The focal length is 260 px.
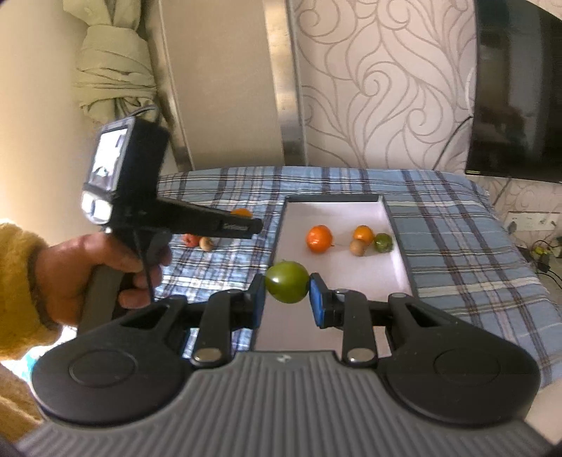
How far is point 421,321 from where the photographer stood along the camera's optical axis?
2.84 inches

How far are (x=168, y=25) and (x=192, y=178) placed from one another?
43.8cm

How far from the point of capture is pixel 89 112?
0.49 meters

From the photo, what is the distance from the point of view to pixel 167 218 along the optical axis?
0.584ft

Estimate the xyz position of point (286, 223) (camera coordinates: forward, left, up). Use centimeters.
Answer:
(42.9, -0.3, -1.2)

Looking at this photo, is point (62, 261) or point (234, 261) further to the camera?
point (234, 261)

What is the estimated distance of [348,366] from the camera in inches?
2.09

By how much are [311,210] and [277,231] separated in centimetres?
9.9

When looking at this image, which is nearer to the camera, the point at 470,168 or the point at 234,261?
the point at 234,261

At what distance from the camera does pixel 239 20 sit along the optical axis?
496 millimetres

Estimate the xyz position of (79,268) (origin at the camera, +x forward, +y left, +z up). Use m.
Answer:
(0.149, 0.155, -0.039)

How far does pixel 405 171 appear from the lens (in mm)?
557

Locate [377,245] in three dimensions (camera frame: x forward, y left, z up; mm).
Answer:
(360, -134, -43)

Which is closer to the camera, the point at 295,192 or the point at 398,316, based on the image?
the point at 398,316

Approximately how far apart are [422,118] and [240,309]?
70.7cm

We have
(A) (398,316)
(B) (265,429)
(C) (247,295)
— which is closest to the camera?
(B) (265,429)

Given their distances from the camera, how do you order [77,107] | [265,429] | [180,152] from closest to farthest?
[265,429] → [77,107] → [180,152]

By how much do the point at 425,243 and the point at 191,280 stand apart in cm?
36.9

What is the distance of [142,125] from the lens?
0.15m

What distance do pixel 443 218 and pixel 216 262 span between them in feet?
1.33

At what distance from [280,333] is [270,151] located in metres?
0.51

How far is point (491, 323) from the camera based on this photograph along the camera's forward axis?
0.23 metres

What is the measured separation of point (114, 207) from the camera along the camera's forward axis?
0.15 m
